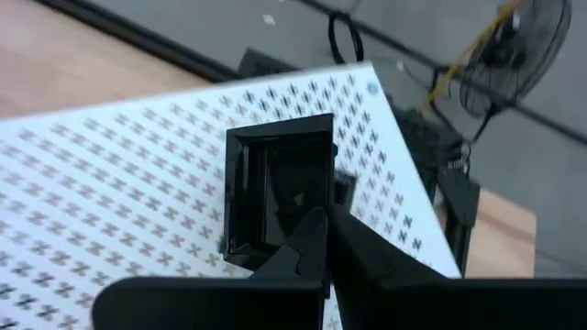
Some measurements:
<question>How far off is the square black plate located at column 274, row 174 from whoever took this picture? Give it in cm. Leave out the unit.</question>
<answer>14.0</answer>
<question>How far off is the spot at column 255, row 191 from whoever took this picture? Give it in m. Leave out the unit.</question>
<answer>0.144</answer>
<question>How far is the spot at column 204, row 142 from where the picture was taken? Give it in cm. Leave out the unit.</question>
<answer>18.2</answer>
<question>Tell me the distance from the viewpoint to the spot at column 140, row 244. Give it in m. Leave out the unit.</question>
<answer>0.157</answer>
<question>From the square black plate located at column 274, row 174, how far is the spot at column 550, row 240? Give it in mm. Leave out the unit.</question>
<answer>1822</answer>
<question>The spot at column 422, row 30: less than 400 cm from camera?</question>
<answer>yep</answer>
